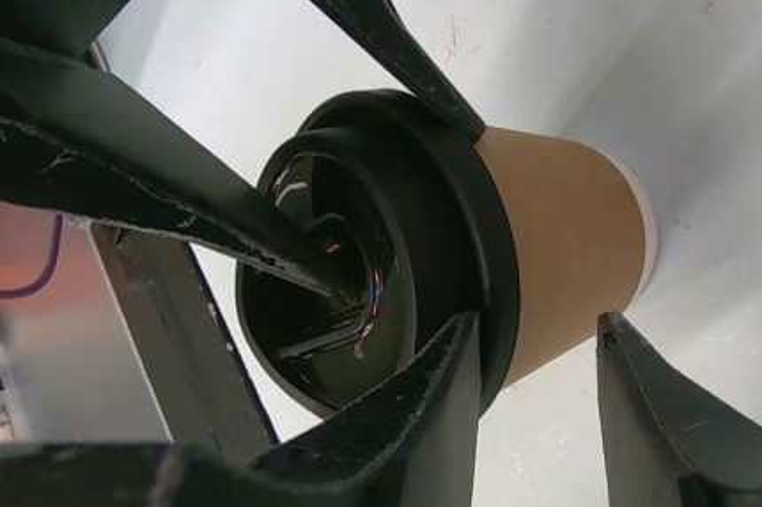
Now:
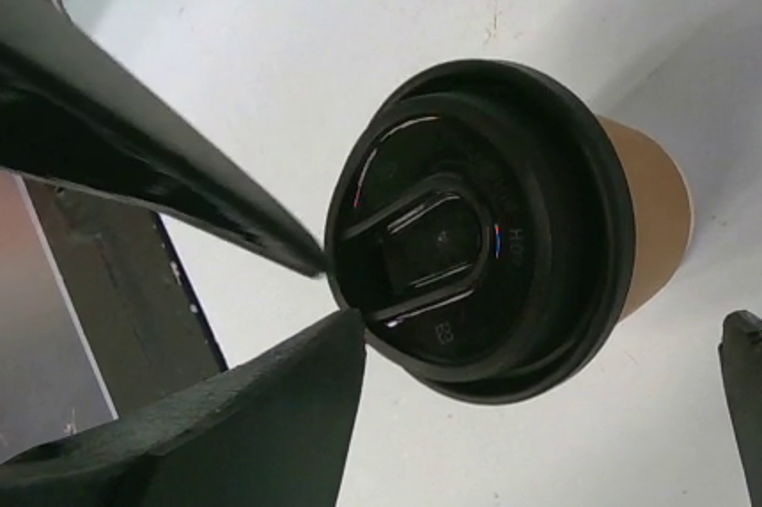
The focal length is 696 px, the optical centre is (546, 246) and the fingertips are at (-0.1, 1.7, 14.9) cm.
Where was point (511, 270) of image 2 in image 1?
[391, 309]
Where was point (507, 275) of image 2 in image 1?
[389, 314]
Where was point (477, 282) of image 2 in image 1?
[369, 321]
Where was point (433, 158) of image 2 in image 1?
[318, 193]
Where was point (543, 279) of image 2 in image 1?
[412, 318]
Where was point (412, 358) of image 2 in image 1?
[309, 399]
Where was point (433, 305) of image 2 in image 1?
[333, 344]
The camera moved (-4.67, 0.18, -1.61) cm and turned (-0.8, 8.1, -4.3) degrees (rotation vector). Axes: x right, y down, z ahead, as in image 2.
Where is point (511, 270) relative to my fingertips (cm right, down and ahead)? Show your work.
Match in image 1: (391, 309)
Lens distortion: small
Without the rotation = (391, 309) rotated by (0.8, -8.1, 4.3) degrees = (280, 286)
Disparity in x = 280 - 511 = -231 px
Pixels from centre = 280 - 546 = -266 px
Depth = (focal length * move right - pixels from centre * move ahead) / disparity = (696 * (-4.67) - (-266) * (-1.61)) / (-231) = (-3250.32 - 428.26) / (-231) = -3678.58 / (-231) = 15.9 cm
Right of the camera = (x - centre x) * depth / focal length = (511 - 546) * 15.9 / 696 = -0.8 cm
Down from the camera = (y - centre y) * depth / focal length = (270 - 246) * 15.9 / 696 = 0.5 cm
Offset = (right, down, depth) - fingertips = (-0.8, 0.5, 15.9) - (-0.1, 1.7, 14.9) = (-0.7, -1.2, 1.0) cm
Between the fingers? maybe
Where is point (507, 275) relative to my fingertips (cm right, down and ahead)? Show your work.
Match in image 1: (389, 314)
Lens distortion: small
Without the rotation = (389, 314) rotated by (0.8, -8.1, 4.3) degrees = (277, 291)
Disparity in x = 277 - 507 = -230 px
Pixels from centre = 277 - 546 = -269 px
Depth = (focal length * move right - pixels from centre * move ahead) / disparity = (696 * (-4.67) - (-269) * (-1.61)) / (-230) = (-3250.32 - 433.09) / (-230) = -3683.41 / (-230) = 16.0 cm
Right of the camera = (x - centre x) * depth / focal length = (507 - 546) * 16.0 / 696 = -0.9 cm
Down from the camera = (y - centre y) * depth / focal length = (275 - 246) * 16.0 / 696 = 0.7 cm
Offset = (right, down, depth) - fingertips = (-0.9, 0.7, 16.0) - (-0.1, 1.7, 14.9) = (-0.8, -1.0, 1.1) cm
Between the fingers? maybe
